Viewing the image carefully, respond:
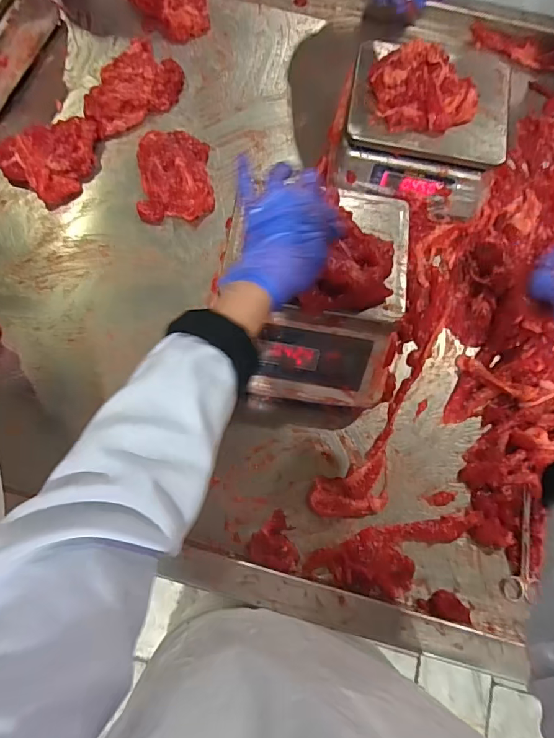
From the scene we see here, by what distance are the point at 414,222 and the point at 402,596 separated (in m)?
0.520

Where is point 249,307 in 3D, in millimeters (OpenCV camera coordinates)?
(-23, -50, 383)

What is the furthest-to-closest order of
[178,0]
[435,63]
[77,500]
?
[178,0]
[435,63]
[77,500]

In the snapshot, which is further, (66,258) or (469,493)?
(66,258)

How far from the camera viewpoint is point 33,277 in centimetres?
66.2

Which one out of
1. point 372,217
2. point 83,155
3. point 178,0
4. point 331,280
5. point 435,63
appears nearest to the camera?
point 331,280

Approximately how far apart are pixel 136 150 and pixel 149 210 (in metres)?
0.124

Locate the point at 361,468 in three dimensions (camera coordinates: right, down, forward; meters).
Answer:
(0.108, 0.127, 0.596)

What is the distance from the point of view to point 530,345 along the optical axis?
0.651m

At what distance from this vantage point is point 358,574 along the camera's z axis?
53.7cm

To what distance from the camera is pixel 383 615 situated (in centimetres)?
50.4

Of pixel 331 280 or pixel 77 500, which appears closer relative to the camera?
pixel 77 500

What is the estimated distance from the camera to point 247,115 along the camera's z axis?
2.606ft

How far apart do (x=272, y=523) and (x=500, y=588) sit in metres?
0.283

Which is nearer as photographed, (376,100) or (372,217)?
(372,217)

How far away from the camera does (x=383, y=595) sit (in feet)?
1.766

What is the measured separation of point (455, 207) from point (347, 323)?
33.5cm

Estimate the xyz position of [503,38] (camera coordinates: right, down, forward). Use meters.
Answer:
(0.404, -0.589, 0.862)

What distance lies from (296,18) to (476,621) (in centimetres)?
100.7

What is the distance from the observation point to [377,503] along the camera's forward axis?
0.580 metres

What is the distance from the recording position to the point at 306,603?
0.504 m

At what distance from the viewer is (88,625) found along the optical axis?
216 mm

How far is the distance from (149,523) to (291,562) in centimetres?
30.0
